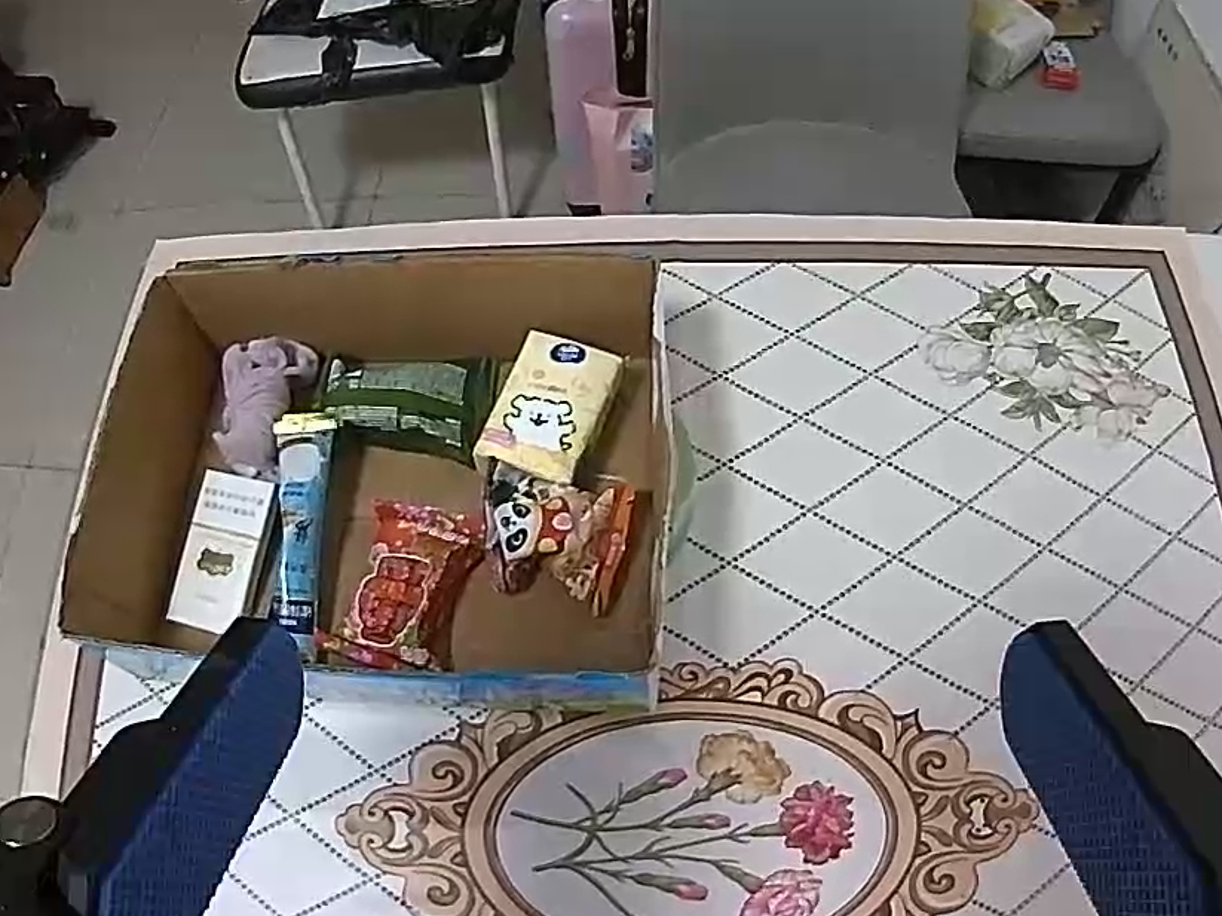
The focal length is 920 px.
Q: Is the purple plush toy's pixel x-coordinate less than half the image width?
A: Yes
Q: Of the two ends of the x-interval covering the yellow tissue pack and the purple plush toy, which, left or right, is set by the yellow tissue pack?
A: Right
